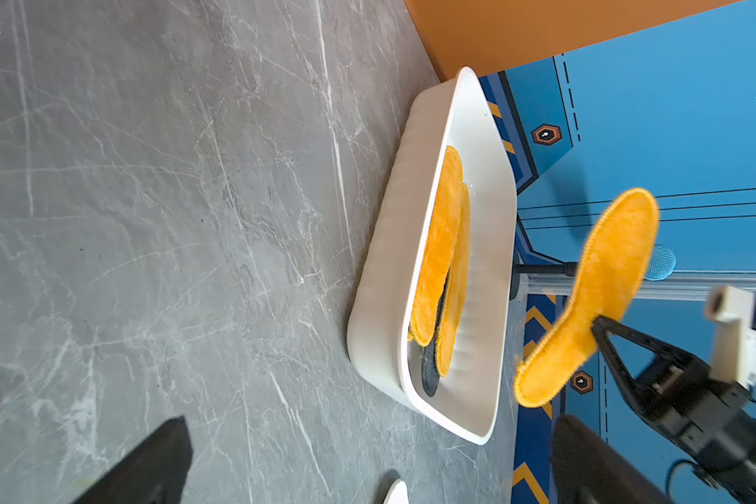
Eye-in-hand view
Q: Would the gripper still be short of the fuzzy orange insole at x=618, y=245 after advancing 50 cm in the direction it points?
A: no
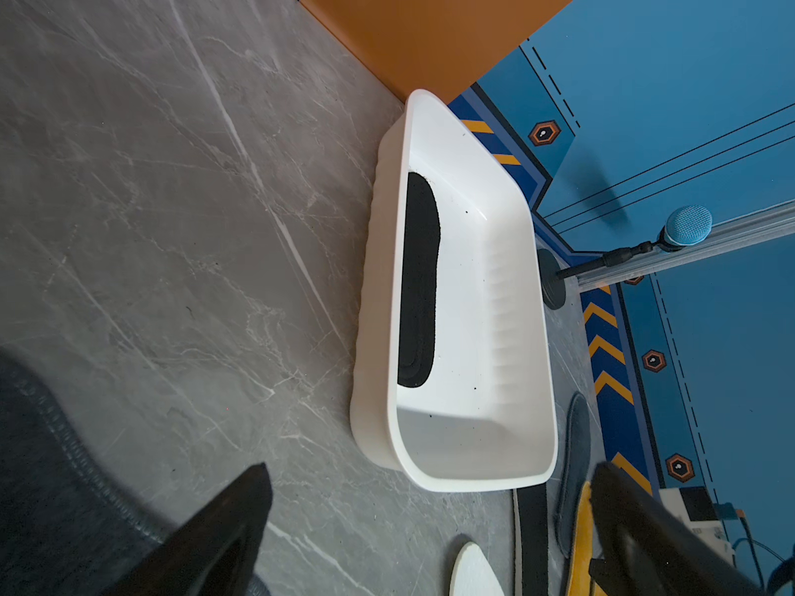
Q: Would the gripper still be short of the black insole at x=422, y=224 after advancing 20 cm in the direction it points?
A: yes
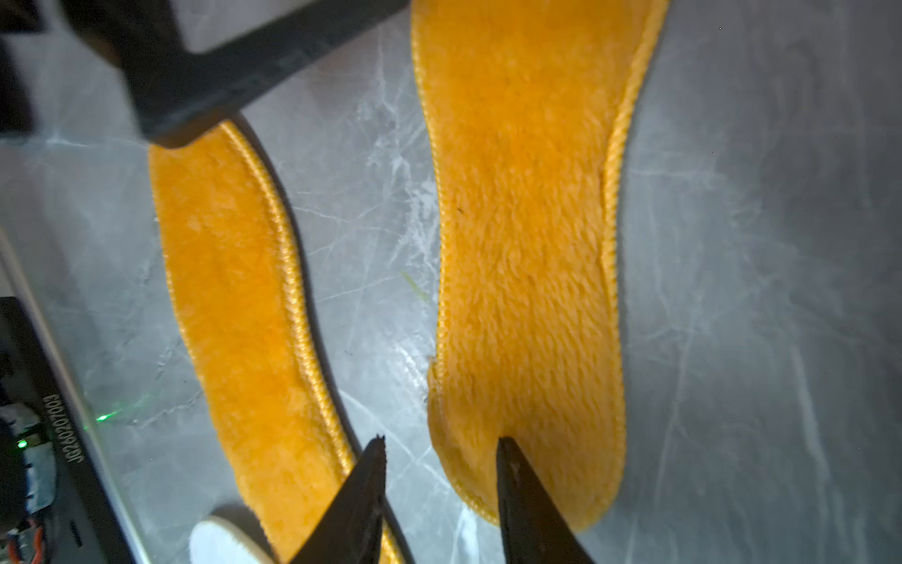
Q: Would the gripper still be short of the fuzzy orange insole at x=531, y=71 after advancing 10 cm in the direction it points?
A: no
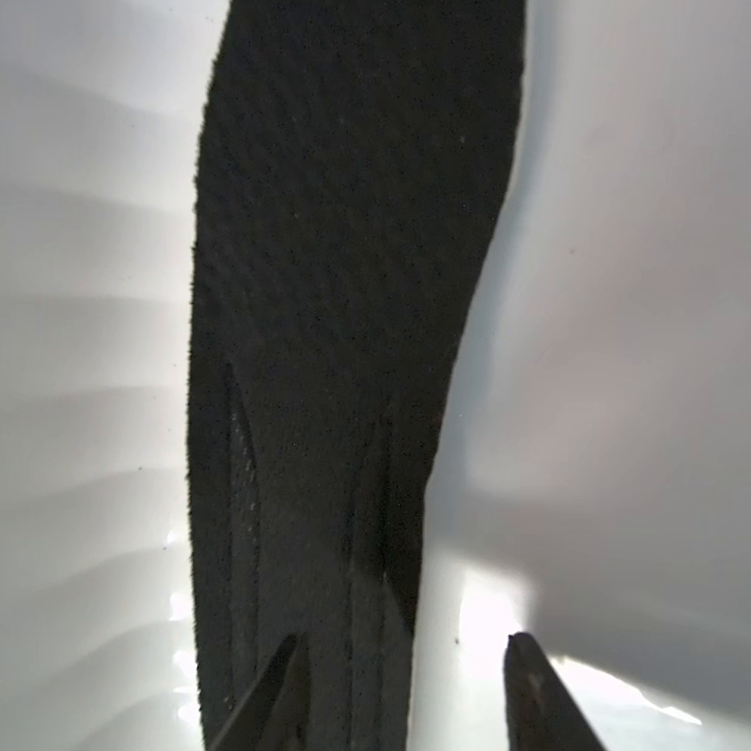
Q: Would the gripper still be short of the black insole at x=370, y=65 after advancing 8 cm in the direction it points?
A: no
